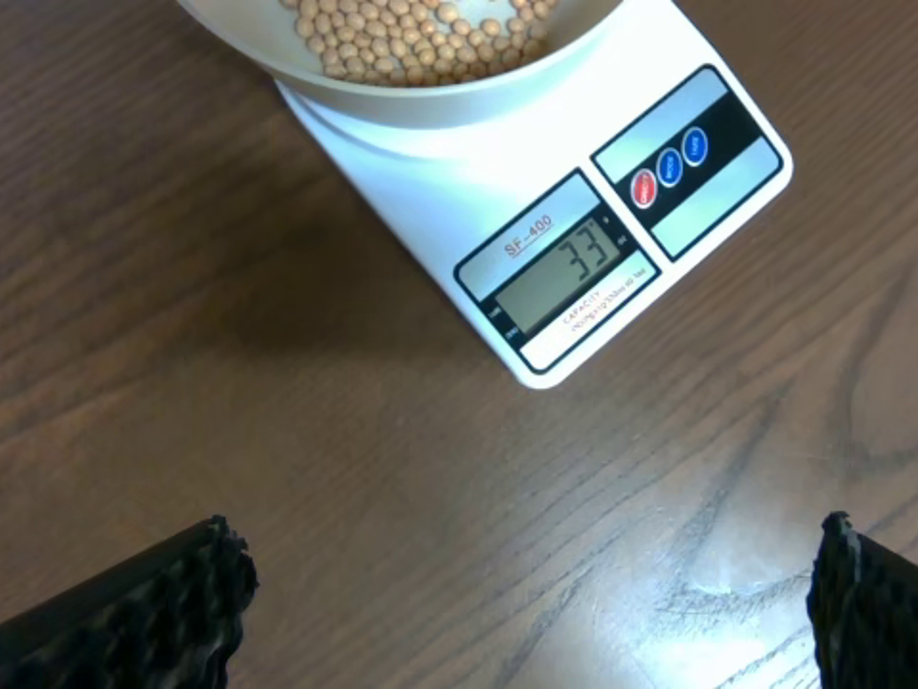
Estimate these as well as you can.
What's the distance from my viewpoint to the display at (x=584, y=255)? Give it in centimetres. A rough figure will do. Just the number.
25
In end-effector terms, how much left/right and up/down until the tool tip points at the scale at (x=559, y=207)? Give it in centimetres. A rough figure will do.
right 1 and up 1
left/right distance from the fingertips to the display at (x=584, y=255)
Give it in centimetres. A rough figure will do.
right 2
